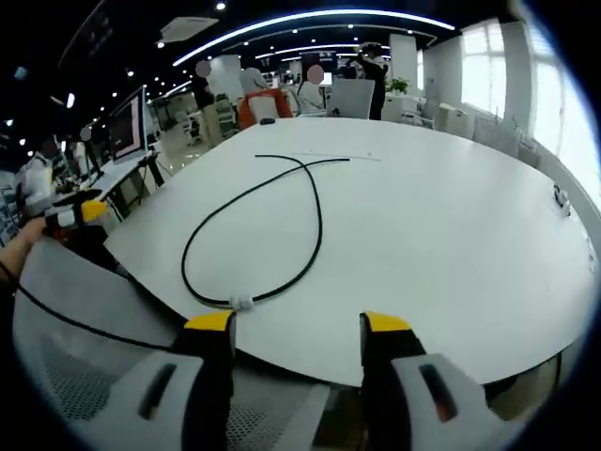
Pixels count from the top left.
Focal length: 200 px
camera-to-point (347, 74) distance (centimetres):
232.8
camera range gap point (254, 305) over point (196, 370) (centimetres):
20.7
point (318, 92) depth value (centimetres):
203.4
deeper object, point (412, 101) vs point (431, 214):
point (412, 101)
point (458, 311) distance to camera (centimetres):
19.8
